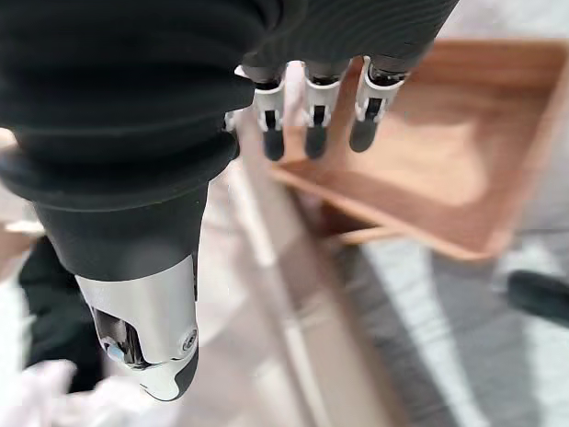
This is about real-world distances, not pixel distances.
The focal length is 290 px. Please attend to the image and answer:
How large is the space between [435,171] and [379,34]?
1.465 ft

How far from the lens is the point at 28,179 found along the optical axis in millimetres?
46

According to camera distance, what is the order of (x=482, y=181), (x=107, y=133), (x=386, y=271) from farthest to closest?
(x=386, y=271)
(x=482, y=181)
(x=107, y=133)

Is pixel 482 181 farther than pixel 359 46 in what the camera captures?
Yes

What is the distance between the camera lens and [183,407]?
338 mm

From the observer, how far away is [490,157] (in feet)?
1.45

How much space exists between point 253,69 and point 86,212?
9.1 centimetres

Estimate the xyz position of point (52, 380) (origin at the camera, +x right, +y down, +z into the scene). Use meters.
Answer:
(-0.292, 0.210, 0.348)

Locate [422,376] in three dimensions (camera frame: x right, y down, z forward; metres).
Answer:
(0.263, 0.312, 0.556)

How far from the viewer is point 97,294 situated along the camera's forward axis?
2.38 inches

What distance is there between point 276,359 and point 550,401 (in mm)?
443

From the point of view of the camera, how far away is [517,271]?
1.714ft

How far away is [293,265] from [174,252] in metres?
0.44

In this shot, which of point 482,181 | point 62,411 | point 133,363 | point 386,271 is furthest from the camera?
point 386,271

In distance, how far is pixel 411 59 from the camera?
0.362 feet

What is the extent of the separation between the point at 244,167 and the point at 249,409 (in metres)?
0.41

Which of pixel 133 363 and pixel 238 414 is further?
pixel 238 414

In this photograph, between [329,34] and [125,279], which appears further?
[329,34]

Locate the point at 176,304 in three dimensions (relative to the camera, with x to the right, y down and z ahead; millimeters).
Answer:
(-26, 22, 69)

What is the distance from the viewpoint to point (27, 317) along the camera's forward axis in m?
0.50

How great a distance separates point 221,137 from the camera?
0.07m

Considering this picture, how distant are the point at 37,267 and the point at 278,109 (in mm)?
594

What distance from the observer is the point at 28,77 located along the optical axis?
0.04 meters
